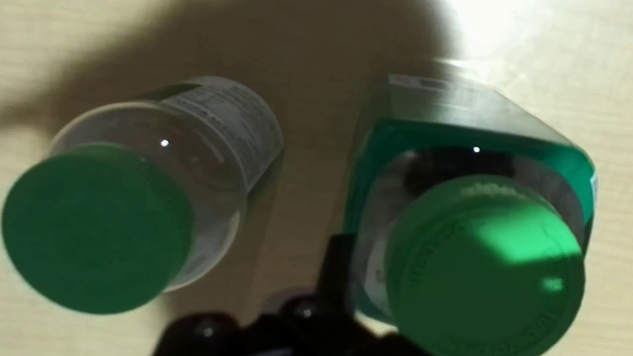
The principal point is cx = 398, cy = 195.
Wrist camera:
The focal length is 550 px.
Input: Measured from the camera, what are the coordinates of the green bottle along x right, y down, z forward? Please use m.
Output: 0.013, 0.013, 0.144
